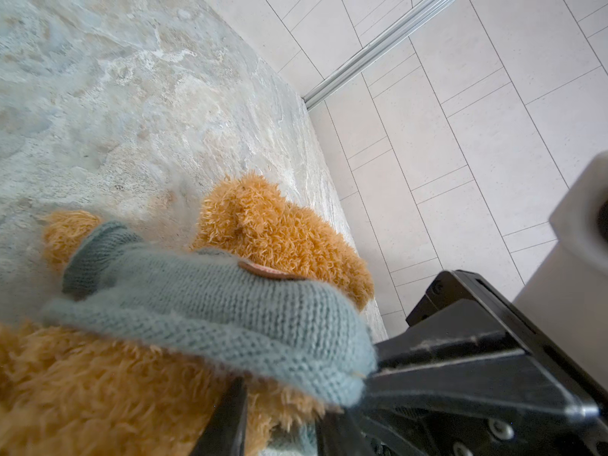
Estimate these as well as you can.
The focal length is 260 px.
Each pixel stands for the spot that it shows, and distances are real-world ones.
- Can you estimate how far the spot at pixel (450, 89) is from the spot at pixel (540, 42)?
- around 6.5 in
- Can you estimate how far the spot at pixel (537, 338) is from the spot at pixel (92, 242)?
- around 8.5 in
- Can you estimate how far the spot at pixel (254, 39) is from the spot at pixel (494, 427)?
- around 28.2 in
